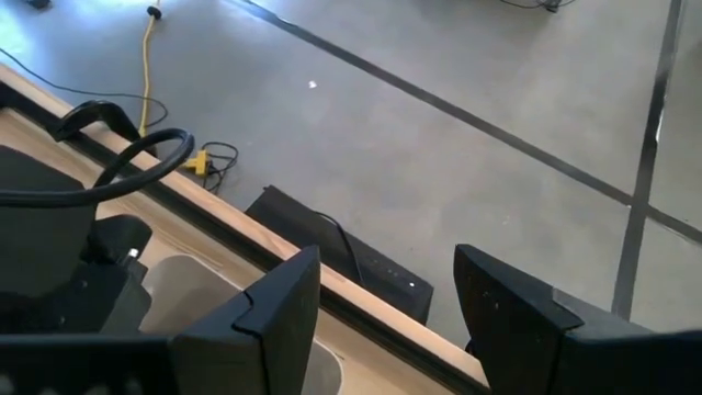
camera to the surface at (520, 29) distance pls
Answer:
2.26 m.
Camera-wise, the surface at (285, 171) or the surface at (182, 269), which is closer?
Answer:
The surface at (182, 269).
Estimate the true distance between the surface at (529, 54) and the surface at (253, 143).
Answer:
1.72 m.
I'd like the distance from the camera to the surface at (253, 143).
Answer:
1.56 m.
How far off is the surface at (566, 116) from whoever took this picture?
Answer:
1.91 m.
